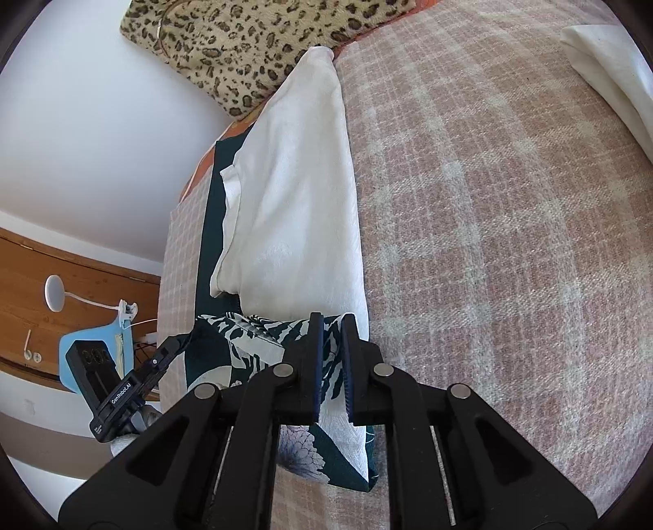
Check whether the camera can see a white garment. yes
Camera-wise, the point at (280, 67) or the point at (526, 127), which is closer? the point at (526, 127)
